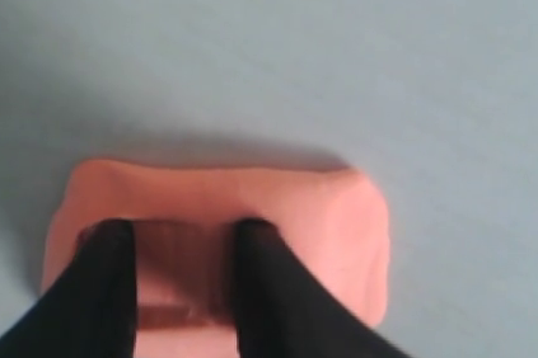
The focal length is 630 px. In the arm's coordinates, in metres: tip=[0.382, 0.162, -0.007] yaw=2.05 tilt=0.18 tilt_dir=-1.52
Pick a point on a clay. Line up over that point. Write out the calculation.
Clay: at (322, 217)
Going straight down, the gripper lands at: (188, 266)
Offset right in the picture: about 0.025 m
Offset up in the picture: about 0.011 m
Picture right, in the arm's axes = (cos(yaw), sin(yaw)) = (cos(2.05), sin(2.05)) = (-0.461, 0.887)
Picture up, in the arm's axes = (-sin(yaw), cos(yaw)) = (-0.887, -0.461)
Move = offset right * picture right + offset up * picture up = 0.025 * (-0.461, 0.887) + 0.011 * (-0.887, -0.461) = (-0.021, 0.017) m
New position = tip + move = (0.382, 0.162) + (-0.021, 0.017) = (0.361, 0.179) m
Length of the move = sqrt((-0.021)^2 + 0.017^2) = 0.027 m
Lined up before the move (within 0.02 m)? 0.027 >= 0.02, so no
